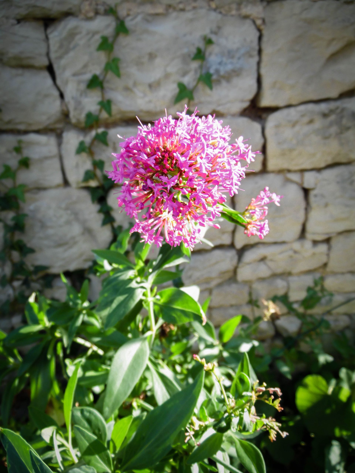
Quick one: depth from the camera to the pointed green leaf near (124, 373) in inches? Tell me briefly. Estimated at 11.5 inches.
